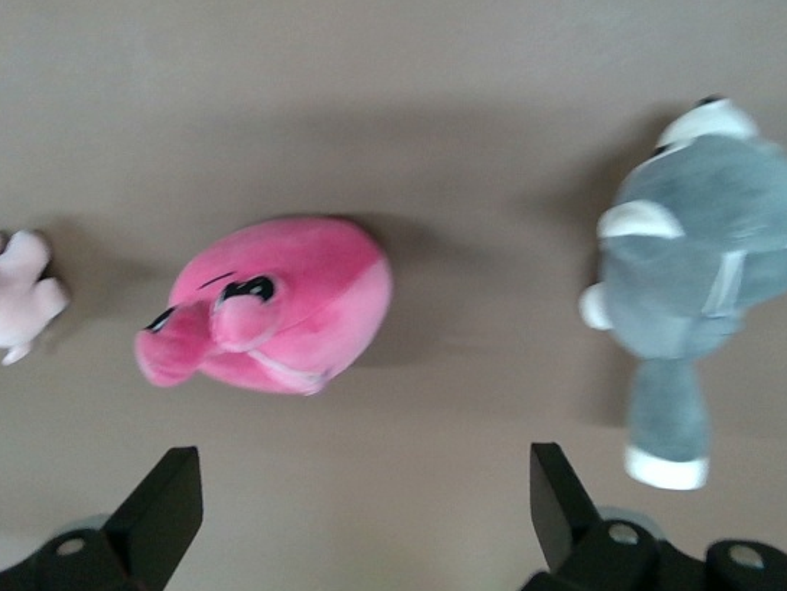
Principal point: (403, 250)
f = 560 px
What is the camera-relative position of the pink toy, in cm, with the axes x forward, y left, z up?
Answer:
37.3, 8.4, -3.8
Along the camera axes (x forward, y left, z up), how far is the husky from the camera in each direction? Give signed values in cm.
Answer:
32.4, -17.5, -1.2
